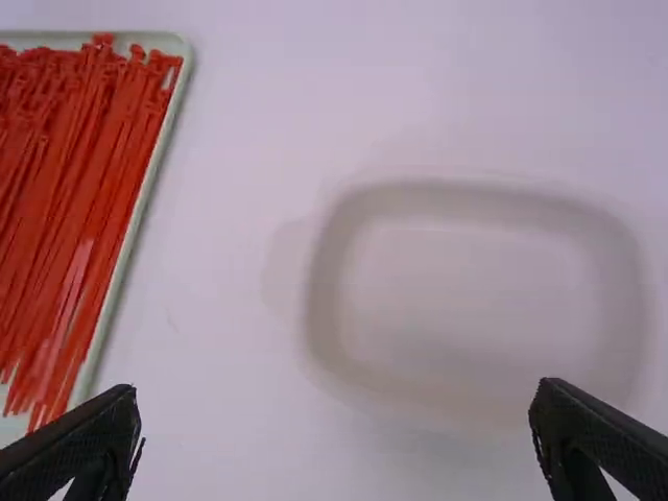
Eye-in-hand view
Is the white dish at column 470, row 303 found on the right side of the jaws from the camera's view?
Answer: Yes
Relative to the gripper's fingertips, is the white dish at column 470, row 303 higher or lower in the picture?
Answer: Higher
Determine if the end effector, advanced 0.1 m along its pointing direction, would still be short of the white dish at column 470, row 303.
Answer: Yes
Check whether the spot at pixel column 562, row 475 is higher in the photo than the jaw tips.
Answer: No
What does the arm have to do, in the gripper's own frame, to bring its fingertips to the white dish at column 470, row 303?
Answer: 0.085 m right, then 0.069 m down, then 0.152 m forward
